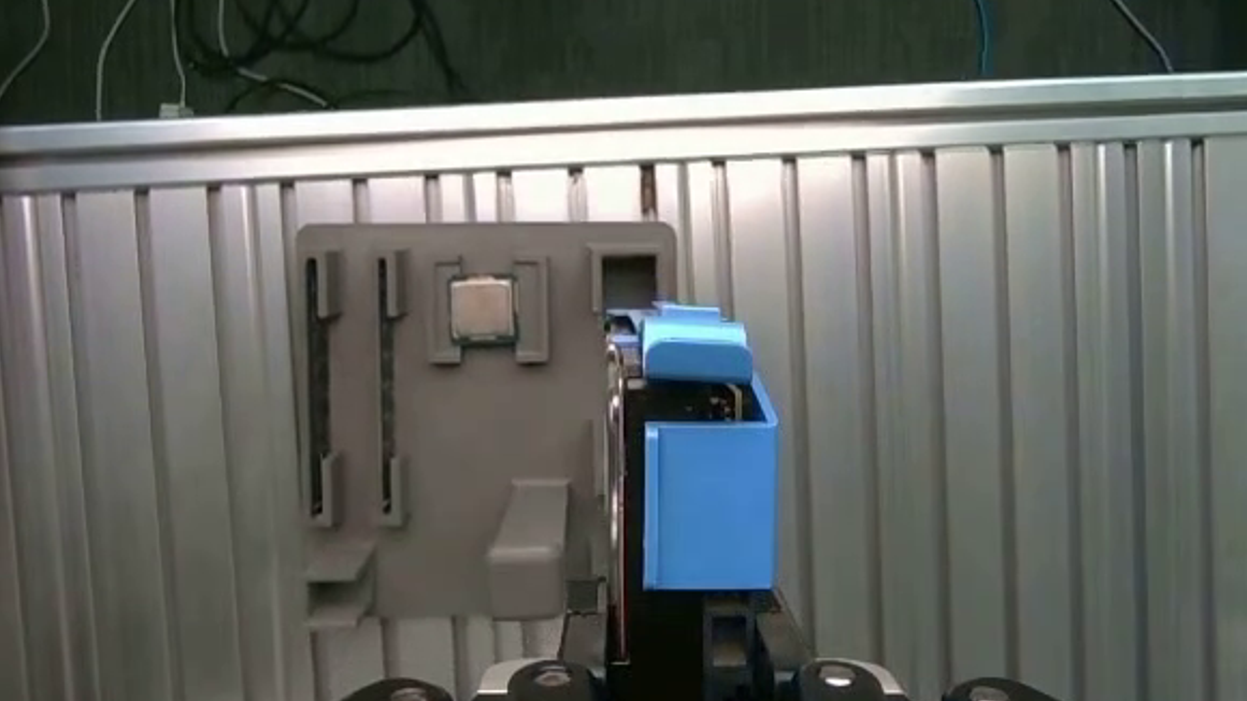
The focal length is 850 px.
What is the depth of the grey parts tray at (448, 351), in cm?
47.6
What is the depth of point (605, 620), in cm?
13.6
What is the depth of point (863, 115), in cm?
48.3
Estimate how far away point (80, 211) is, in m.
0.464
